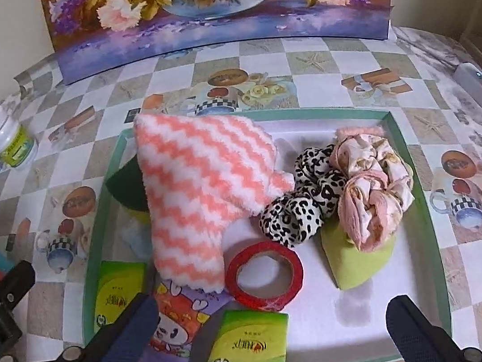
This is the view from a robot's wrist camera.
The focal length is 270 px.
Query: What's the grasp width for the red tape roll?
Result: 55 mm.
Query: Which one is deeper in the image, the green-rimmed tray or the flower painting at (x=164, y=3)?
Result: The flower painting.
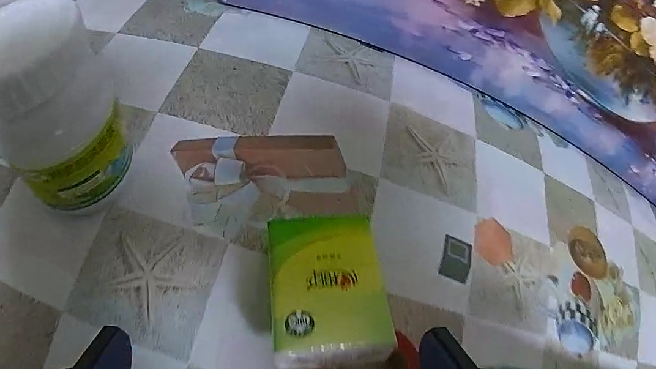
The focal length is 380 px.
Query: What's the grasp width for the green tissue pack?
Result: 46 mm.
